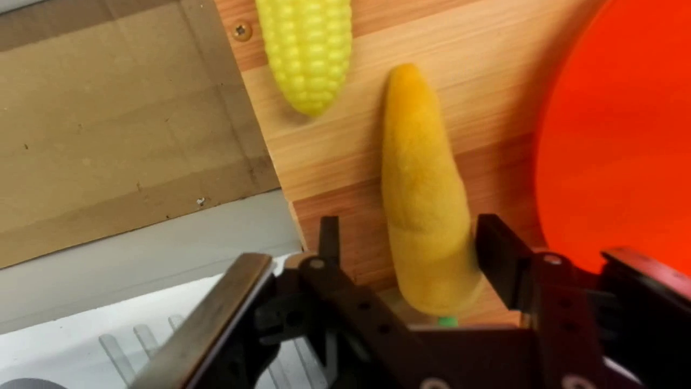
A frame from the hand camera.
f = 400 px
Query: Actual length of the carrot plush toy at (424, 189), please. Report lengths in millimetres. Leave out the unit.
Result: 105
Query: Checking: how far is the carrot plush toy at (424, 189) from my camera right now? Report lengths in millimetres. Leave out the unit.
Result: 148
Query: Determine whether the carrot plush toy at (424, 189) is wider than 60 mm.
Result: no
